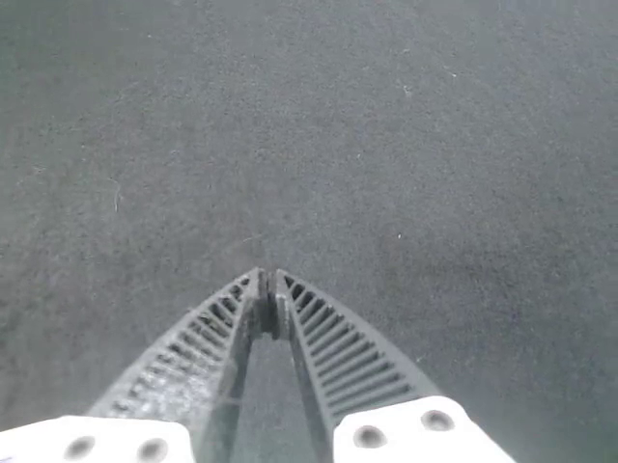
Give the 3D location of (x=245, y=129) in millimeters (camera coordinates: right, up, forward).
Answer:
(-30, 50, 232)

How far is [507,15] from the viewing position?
0.249m

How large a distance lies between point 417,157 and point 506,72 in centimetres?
7.1

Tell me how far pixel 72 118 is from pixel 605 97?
11.11 inches

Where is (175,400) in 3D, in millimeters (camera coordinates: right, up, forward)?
(-25, -35, 87)

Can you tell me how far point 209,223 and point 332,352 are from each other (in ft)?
0.415

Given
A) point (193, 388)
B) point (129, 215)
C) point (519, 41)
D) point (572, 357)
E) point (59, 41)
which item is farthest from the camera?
point (59, 41)

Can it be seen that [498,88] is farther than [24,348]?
Yes

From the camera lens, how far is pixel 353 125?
227mm

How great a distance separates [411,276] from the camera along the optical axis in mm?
195

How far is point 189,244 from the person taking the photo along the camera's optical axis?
0.684 feet

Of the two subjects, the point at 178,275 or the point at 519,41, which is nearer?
the point at 178,275

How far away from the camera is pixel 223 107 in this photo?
9.40 inches

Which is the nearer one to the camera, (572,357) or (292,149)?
(572,357)

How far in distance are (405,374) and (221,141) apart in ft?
0.556

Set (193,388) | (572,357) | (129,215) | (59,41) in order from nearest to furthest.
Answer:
(193,388) → (572,357) → (129,215) → (59,41)

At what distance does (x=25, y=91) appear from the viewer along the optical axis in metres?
0.255

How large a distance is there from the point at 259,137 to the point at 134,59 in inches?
3.74

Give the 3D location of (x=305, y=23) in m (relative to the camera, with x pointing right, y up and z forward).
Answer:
(0.001, 0.118, 0.258)

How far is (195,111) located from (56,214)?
8.8cm

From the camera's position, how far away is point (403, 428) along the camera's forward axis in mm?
78

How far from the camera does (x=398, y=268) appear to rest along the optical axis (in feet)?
0.645

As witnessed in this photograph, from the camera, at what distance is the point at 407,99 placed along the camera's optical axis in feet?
0.758
